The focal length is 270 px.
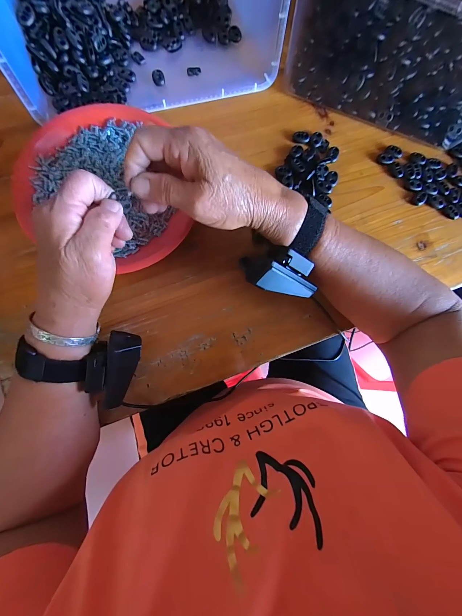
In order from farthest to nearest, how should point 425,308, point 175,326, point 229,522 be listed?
point 175,326 → point 425,308 → point 229,522

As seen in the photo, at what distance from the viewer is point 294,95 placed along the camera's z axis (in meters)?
0.36

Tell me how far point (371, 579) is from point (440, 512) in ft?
0.17

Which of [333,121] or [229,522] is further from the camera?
[333,121]

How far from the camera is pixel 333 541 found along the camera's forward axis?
6.38 inches

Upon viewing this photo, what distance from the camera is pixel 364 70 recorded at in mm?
352

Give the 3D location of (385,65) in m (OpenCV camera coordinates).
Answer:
(0.202, -0.317, 0.350)

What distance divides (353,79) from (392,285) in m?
0.30

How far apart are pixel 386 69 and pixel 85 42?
373mm

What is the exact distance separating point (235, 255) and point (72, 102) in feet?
0.88

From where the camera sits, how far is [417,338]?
25.7 cm

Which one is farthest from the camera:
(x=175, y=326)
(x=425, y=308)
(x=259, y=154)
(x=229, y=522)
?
(x=259, y=154)

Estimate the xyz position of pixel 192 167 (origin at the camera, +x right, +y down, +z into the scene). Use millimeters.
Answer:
(-29, -107, 204)

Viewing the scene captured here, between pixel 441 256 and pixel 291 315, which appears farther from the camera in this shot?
pixel 441 256

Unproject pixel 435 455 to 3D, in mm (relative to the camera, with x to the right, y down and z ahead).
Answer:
(143, 103, 187)

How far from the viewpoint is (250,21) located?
35.4 centimetres

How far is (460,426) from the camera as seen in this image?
18.2 cm

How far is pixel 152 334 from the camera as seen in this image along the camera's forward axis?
0.31m

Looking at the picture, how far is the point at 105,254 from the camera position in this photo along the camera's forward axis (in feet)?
0.67

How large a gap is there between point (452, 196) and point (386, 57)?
0.657ft

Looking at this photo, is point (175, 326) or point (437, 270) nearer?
point (175, 326)

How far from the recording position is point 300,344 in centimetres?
32.7

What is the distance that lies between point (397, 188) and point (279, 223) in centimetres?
23.8
